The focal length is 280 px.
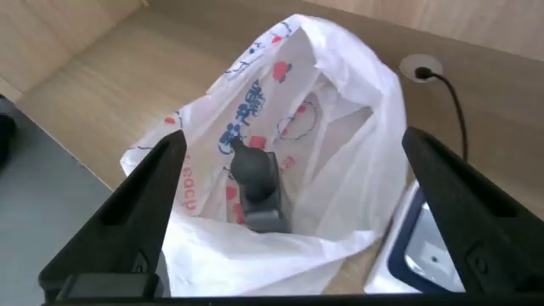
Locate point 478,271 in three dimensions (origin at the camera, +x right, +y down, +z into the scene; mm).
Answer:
(58, 34, 77)

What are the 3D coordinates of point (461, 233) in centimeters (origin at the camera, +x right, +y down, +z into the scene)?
(5.8, 2.5, 8.4)

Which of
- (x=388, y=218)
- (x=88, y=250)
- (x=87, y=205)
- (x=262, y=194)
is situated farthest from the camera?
(x=87, y=205)

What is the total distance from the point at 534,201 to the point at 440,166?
304 mm

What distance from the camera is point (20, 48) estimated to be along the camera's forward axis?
0.49m

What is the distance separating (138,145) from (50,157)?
155.9cm

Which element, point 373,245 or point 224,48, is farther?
point 224,48

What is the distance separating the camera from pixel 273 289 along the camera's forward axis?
0.853 feet

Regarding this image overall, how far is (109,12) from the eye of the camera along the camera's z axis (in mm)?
571

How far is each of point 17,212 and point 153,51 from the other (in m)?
1.31

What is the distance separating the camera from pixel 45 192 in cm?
132.7

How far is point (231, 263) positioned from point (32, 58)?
0.57 metres

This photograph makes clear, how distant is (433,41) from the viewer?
443mm

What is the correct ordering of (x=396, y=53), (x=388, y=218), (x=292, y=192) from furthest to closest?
(x=396, y=53) > (x=292, y=192) > (x=388, y=218)

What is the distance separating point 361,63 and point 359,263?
0.23 meters

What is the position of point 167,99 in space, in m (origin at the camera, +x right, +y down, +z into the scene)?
(-0.177, -0.090, 0.467)

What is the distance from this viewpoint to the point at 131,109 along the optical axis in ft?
1.53

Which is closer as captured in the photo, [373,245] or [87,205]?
[373,245]

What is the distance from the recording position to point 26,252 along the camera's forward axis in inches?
46.10

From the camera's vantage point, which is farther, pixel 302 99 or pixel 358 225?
pixel 302 99

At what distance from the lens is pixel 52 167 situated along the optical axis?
140.4cm

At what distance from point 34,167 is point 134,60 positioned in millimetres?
1337

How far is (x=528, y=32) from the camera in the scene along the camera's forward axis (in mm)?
375
